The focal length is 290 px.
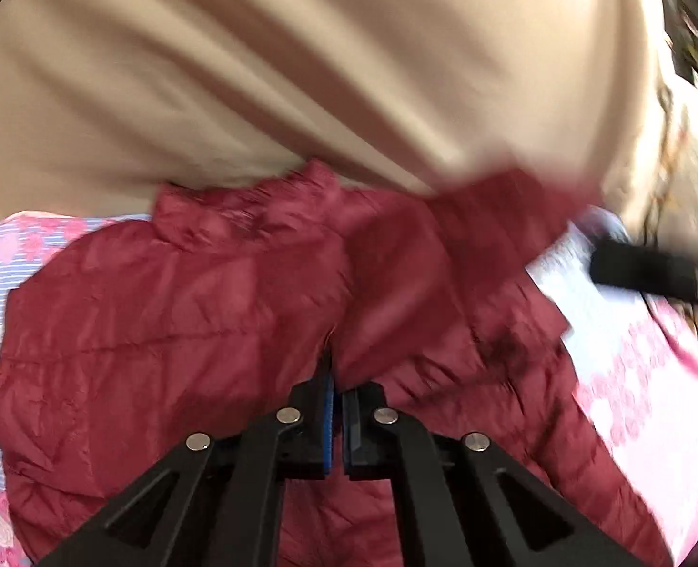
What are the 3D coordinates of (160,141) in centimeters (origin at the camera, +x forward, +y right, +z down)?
(20.8, -17.2, -13.2)

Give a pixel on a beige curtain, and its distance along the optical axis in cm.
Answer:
(291, 92), 20.9 cm

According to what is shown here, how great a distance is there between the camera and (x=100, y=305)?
178 mm

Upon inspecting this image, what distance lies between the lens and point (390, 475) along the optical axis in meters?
0.07

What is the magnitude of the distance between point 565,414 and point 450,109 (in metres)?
0.32

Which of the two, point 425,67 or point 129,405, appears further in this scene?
point 425,67

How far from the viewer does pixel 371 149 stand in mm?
281

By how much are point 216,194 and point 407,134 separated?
20.8 centimetres

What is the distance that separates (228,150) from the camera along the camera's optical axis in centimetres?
24.1

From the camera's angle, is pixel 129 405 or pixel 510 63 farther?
pixel 510 63

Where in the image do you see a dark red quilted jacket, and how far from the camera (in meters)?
(172, 330), 0.179 meters

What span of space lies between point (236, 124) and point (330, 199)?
0.12m

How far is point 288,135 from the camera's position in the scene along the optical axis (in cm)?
24.6

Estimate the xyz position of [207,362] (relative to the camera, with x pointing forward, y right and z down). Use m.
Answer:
(0.170, -0.091, 0.051)

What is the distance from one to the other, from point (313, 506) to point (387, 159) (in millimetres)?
316

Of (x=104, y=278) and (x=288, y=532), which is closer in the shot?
(x=288, y=532)

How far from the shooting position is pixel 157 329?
17.8cm

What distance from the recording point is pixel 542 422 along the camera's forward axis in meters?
0.20

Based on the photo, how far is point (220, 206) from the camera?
10.51 inches

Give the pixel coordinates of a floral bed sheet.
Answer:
[634, 401]
